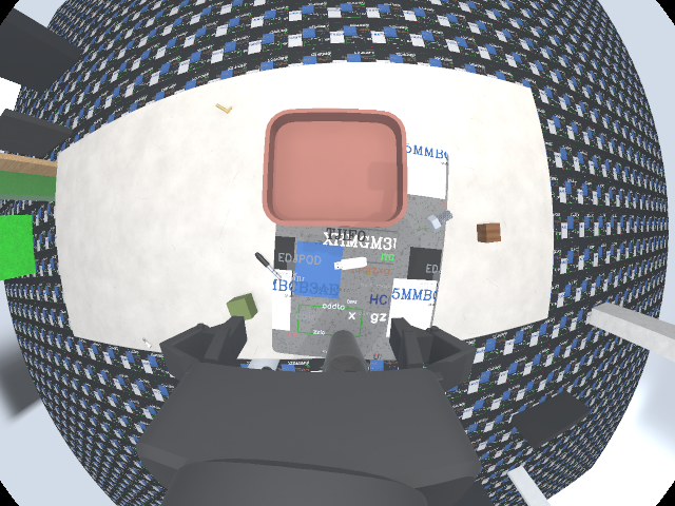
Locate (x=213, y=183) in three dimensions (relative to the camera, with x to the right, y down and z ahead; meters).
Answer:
(-0.218, -0.122, 0.398)

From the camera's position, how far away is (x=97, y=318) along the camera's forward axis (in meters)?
0.42

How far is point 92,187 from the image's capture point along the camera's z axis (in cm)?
38.9

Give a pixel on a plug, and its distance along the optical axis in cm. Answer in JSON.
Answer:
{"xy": [267, 265], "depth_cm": 40.4}

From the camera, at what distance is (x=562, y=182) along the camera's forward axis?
3.759 ft

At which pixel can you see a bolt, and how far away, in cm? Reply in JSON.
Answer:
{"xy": [437, 221], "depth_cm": 38.6}

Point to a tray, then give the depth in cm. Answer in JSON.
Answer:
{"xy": [334, 168], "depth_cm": 39.6}

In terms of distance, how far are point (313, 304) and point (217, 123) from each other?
37.1 cm

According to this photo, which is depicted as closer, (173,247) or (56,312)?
(173,247)

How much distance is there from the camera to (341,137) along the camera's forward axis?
1.283 ft

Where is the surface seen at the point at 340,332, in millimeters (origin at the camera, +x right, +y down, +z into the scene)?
(4, 135, 416)

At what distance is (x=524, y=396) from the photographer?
1.30 meters

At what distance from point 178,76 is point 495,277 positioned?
5.873 feet

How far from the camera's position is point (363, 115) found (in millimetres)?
361

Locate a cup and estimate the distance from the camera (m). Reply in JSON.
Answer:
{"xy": [344, 347], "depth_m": 0.345}

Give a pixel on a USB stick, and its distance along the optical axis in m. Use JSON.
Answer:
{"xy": [350, 264], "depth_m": 0.408}

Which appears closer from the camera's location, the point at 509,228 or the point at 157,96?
the point at 509,228

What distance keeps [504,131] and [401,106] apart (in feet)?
0.74

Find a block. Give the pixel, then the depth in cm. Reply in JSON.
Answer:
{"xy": [243, 307], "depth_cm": 38.5}

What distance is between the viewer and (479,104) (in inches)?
15.29

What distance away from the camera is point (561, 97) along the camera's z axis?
1.08 m

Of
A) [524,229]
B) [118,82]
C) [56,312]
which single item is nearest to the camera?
[524,229]

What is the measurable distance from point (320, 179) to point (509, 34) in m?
2.04
